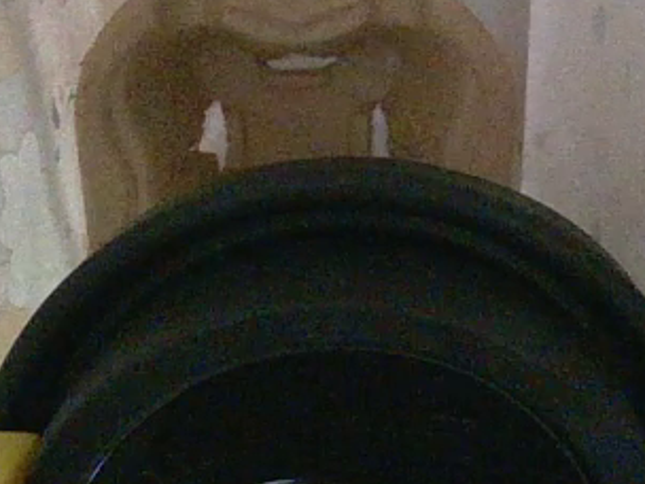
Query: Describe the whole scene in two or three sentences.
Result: A round, black, rimmed object that looks like a cup lid fills the lower part of the view. Behind it is a brown moulded piece with openings in it, resting on a pale, mottled surface. A bit of something yellow shows at the lower left edge.
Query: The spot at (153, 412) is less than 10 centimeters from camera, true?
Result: Yes
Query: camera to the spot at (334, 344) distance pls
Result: 7.7 centimeters
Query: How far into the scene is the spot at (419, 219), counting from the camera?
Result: 8.8 centimeters
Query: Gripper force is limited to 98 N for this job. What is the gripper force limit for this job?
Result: 98 N
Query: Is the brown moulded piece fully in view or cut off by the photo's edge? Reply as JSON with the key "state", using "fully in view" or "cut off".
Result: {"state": "cut off"}
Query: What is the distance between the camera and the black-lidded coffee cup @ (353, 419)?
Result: 8.1 centimeters
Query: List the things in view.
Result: round black lid-like object, brown moulded piece, pale surface, bit of something yellow
